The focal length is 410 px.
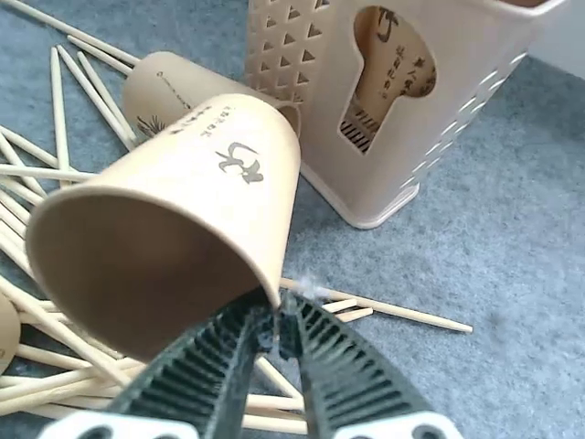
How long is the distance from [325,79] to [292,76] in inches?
1.12

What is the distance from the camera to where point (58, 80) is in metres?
0.28

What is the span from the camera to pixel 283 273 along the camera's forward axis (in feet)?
0.82

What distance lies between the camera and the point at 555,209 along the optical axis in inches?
12.83

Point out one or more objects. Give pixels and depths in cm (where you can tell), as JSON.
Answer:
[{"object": "paper cup", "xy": [175, 238]}, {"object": "basket", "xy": [402, 110], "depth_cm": 19.4}]

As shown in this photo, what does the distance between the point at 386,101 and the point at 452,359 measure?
15.5 cm

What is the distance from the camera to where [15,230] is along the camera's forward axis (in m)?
0.22

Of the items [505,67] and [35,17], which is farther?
[35,17]

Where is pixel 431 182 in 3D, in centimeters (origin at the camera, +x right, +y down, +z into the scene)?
(9.7, -2.8, 31.1)

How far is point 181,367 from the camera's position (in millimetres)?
88

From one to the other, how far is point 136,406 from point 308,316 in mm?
46

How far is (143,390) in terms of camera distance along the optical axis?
80mm

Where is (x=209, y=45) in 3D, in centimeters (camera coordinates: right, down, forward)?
(-7.5, -14.0, 33.2)

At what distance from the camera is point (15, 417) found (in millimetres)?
186

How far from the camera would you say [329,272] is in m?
0.26

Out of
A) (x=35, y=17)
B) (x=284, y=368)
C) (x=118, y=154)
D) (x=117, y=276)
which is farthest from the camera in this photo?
(x=35, y=17)

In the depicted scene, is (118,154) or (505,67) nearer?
(505,67)

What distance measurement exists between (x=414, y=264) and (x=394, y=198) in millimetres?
46
